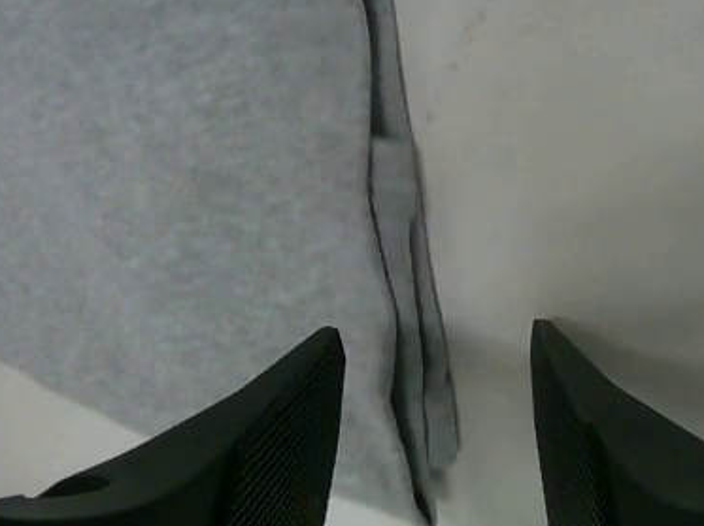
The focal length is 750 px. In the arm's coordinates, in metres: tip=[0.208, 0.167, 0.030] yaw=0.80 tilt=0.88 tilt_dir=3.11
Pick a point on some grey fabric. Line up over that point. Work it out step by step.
Grey fabric: at (110, 59)
Where the gripper would land: (485, 316)
Offset right in the picture ≈ -0.139 m
Offset up in the picture ≈ 0.055 m
Picture right, in the arm's axes = (cos(yaw), sin(yaw)) = (cos(0.80), sin(0.80)) = (0.697, 0.717)
Picture up, in the arm's axes = (-sin(yaw), cos(yaw)) = (-0.717, 0.697)
Move = offset right * picture right + offset up * picture up = -0.139 * (0.697, 0.717) + 0.055 * (-0.717, 0.697) = (-0.136, -0.061) m
New position = tip + move = (0.208, 0.167) + (-0.136, -0.061) = (0.072, 0.106) m
Distance to move = sqrt((-0.136)^2 + (-0.061)^2) = 0.149 m
Lined up to begin with (within 0.02 m)? 0.149 >= 0.02, so no
